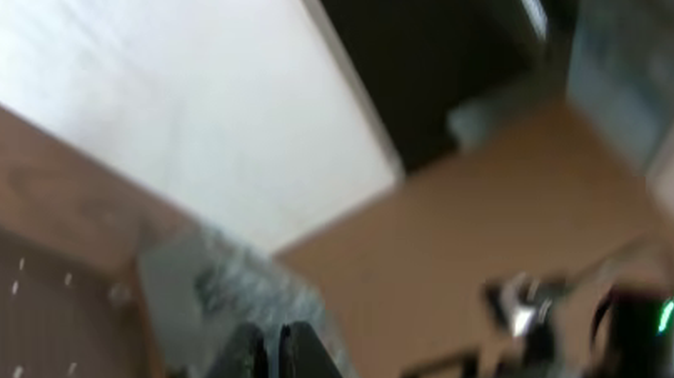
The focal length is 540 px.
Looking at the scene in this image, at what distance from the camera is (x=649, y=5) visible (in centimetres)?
113.4

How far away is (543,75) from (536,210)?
1.161ft

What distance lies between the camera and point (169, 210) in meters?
0.885

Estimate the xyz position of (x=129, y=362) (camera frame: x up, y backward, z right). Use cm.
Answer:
(-18.6, -56.8, -22.2)

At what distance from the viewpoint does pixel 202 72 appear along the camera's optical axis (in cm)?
69.0

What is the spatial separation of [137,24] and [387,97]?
57.1cm

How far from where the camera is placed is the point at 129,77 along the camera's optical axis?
63.5 centimetres

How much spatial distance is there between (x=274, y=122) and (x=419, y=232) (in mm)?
507

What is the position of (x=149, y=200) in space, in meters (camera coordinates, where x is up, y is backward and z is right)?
(-0.018, -0.831, -0.297)

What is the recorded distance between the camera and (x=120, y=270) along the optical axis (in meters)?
0.651

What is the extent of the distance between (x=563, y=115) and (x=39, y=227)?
1.122 meters

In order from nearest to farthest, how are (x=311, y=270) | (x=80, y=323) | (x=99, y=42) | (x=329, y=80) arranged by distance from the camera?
1. (x=80, y=323)
2. (x=99, y=42)
3. (x=329, y=80)
4. (x=311, y=270)

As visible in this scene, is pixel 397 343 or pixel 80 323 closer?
pixel 80 323

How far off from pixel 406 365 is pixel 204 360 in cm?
60.8

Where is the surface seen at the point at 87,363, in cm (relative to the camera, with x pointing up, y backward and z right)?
(-16.8, -50.5, -23.9)

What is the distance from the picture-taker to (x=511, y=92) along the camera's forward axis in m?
1.316

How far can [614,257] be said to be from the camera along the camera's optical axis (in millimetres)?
1126

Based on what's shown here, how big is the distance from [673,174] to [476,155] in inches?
18.36

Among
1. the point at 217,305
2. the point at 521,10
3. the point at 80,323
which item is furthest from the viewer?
the point at 521,10

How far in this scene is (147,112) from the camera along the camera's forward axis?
698 mm

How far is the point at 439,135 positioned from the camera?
1.274m

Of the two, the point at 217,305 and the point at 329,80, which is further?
the point at 329,80

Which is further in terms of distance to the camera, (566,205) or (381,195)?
(381,195)
